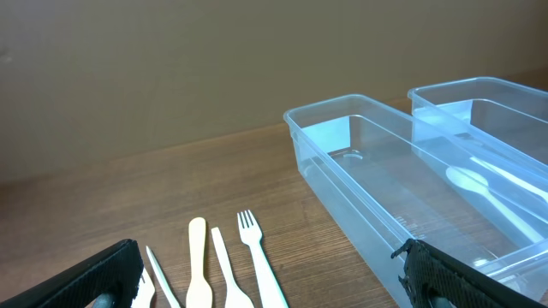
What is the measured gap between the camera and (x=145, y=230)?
389mm

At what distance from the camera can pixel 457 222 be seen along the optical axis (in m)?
0.31

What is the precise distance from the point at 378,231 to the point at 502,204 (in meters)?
0.15

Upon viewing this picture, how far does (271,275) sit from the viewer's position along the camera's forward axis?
0.959 ft

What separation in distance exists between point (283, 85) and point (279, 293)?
42.9 cm

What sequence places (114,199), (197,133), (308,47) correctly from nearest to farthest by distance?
(114,199) < (308,47) < (197,133)

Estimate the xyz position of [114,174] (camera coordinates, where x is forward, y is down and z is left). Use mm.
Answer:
(549, 40, 318)

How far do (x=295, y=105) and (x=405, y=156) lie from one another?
298 mm

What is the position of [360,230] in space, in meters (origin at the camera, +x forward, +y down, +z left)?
(0.273, 0.075, -0.085)

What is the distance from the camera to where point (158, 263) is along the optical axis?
33.1cm

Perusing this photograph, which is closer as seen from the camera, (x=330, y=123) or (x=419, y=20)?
(x=330, y=123)

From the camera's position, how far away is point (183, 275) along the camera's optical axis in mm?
310

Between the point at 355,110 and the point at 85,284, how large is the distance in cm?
42.1

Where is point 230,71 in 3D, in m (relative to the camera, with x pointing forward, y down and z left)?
(0.559, -0.168, 0.088)

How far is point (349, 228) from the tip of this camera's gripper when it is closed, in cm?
23.1

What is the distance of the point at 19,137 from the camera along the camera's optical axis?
55.2 cm

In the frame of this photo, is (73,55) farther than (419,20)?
No

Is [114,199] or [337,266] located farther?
[114,199]

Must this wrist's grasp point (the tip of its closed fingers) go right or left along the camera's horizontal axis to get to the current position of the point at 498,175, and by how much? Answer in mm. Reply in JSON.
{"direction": "right", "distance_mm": 218}

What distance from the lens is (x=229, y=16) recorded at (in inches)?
20.01

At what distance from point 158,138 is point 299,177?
34.1 centimetres

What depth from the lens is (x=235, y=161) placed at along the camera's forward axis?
51.9 cm

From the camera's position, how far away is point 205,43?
52.4cm

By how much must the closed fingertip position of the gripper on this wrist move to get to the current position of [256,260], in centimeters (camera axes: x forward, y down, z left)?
(21.7, 8.5, 1.9)

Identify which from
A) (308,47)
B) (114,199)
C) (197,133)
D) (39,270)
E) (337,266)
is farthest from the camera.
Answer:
(197,133)

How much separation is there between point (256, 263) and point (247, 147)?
0.29 metres

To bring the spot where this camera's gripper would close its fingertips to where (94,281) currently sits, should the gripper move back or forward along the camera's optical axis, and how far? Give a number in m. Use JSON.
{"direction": "back", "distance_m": 0.023}
